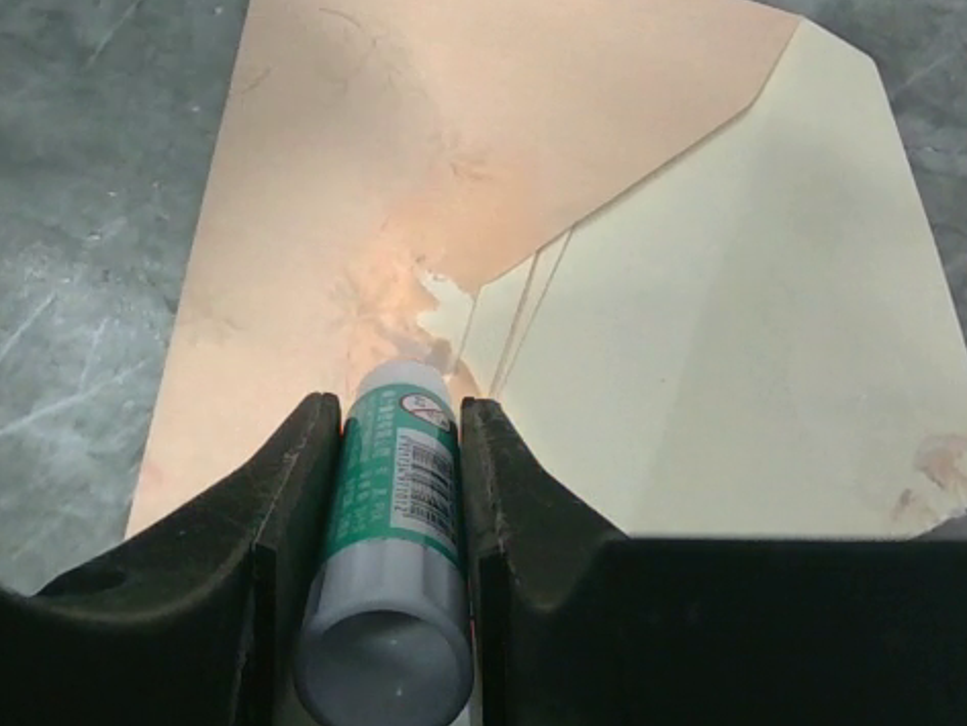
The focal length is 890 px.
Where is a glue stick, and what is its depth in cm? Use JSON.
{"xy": [385, 657], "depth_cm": 9.6}
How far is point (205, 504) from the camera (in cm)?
9.7
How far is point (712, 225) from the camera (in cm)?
19.3
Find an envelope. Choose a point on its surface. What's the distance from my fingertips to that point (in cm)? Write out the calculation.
Where the fingertips would meet: pixel (406, 418), depth ≈ 14.9 cm
Envelope: pixel (561, 193), depth ≈ 19.2 cm
Forward = object depth − fingertip depth = 19.2 − 14.9 = 4.3 cm
Right of the fingertips ≈ 3.2 cm
Down from the fingertips ≈ -4.3 cm
Straight-line distance = √(forward² + right² + down²) = √(4.3² + 3.2² + (-4.3)²) = 6.9 cm
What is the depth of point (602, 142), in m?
0.190
